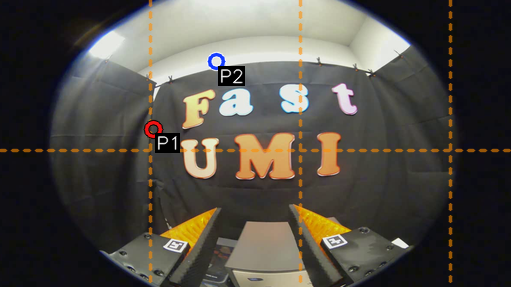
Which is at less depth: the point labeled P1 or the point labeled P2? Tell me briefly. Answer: The point labeled P1 sits closer.
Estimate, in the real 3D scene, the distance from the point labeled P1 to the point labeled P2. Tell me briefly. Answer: I'd say 36.6 inches.
